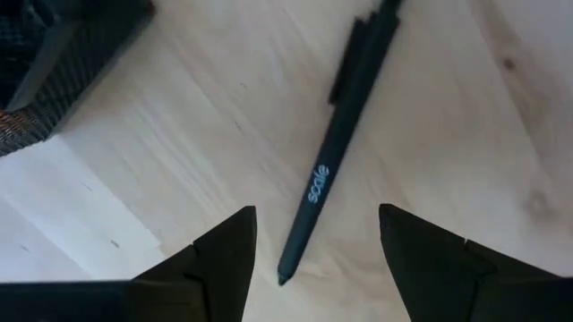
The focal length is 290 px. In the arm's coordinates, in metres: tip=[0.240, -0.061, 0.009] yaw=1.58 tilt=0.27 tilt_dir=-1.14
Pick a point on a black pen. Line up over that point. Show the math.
Black pen: pixel (372, 32)
Spot straight below the gripper: (323, 186)
Gap right in the image ≈ 0.015 m
Gap up in the image ≈ 0.063 m
Image right, in the arm's axes = (cos(yaw), sin(yaw)) = (cos(1.58), sin(1.58)) = (-0.009, 1.000)
Image up, in the arm's axes = (-sin(yaw), cos(yaw)) = (-1.000, -0.009)
Move = gap right × image right + gap up × image up = 0.015 × (-0.009, 1.000) + 0.063 × (-1.000, -0.009) = (-0.063, 0.014) m
New position = tip + move = (0.240, -0.061) + (-0.063, 0.014) = (0.177, -0.047) m
Length of the move = √((-0.063)² + 0.014²) = 0.065 m
Lined up before moving (within 0.02 m)? 0.065 ≥ 0.02, so no
